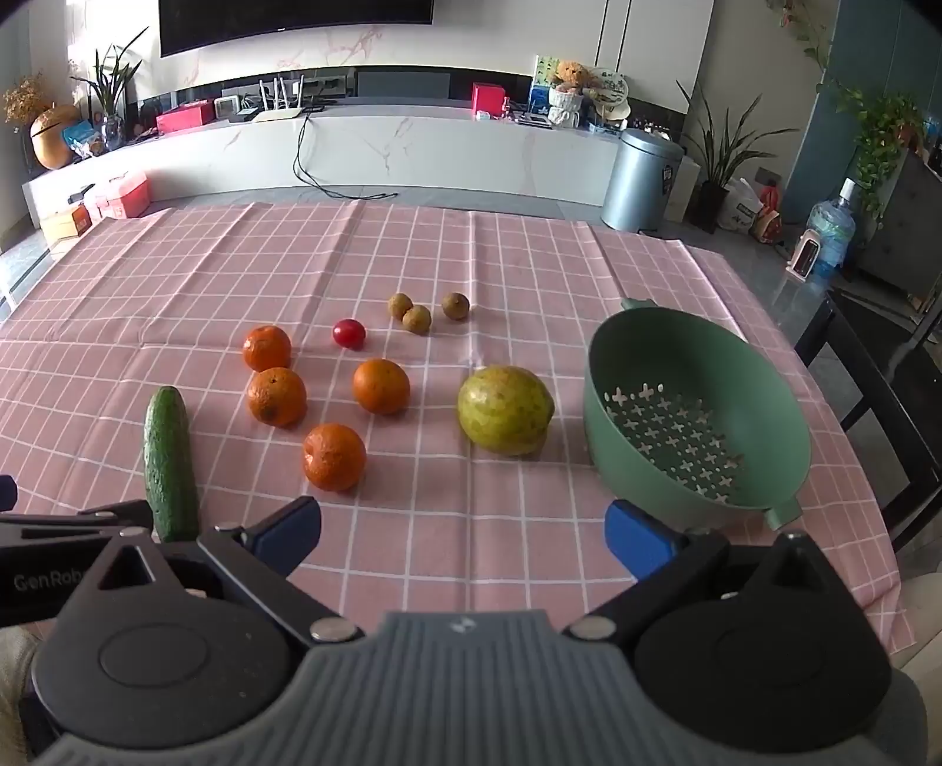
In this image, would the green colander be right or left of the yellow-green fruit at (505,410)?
right
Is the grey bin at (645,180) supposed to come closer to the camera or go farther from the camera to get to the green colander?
closer
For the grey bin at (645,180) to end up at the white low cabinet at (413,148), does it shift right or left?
left
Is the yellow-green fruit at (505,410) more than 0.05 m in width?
Yes.
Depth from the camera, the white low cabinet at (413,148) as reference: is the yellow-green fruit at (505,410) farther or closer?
closer
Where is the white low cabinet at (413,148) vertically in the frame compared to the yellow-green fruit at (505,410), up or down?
up
